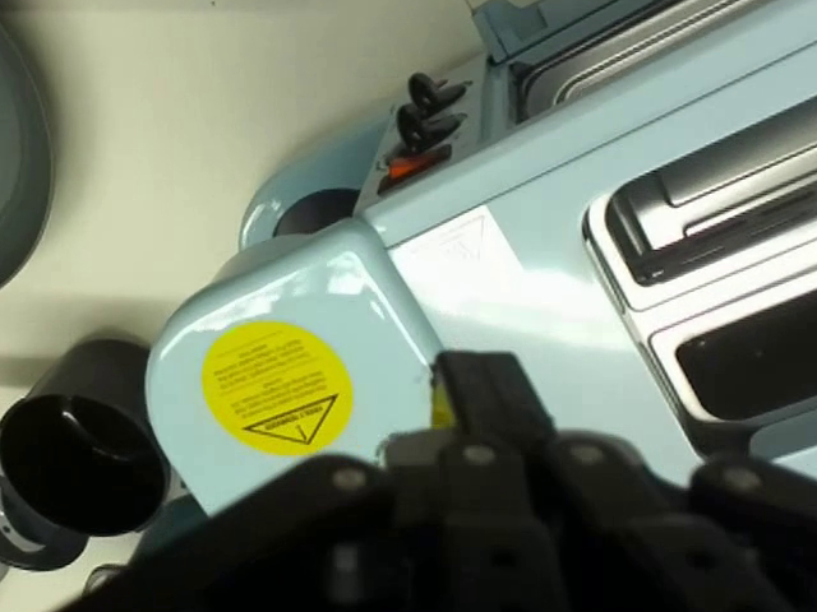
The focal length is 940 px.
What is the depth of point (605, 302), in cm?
34.8
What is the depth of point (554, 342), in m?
0.360
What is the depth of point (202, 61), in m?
0.547
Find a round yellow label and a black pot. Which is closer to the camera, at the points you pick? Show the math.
Round yellow label: pixel (278, 389), depth ≈ 38.8 cm
Black pot: pixel (86, 444), depth ≈ 67.2 cm
Compare the depths: 38.8 < 67.2
Answer: round yellow label
